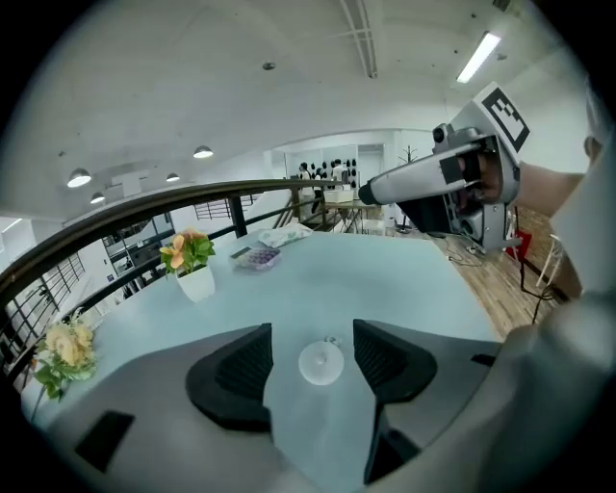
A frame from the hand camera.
**Question:** distance camera the point at (179, 282)
In m, please. Number only.
**Answer:** 0.21

**Question:** Check which of the tape measure near (320, 362) and the point at (329, 119) is farther from the camera.
**Answer:** point at (329, 119)

**Question:** How far from the point at (192, 277) is the tape measure near (320, 362)? In m, please. Number only.
**Answer:** 0.26

**Question:** Along the viewing direction, how far away is the point at (192, 277)? In m, please. Number only.
**Answer:** 0.23

**Question:** how far away is the point at (249, 151) from the camera in this shot
In m, please. Number only.
**Answer:** 3.46

**Question:** The point at (235, 264): less than 0.7 meters from camera? (yes/no)
**Answer:** Yes

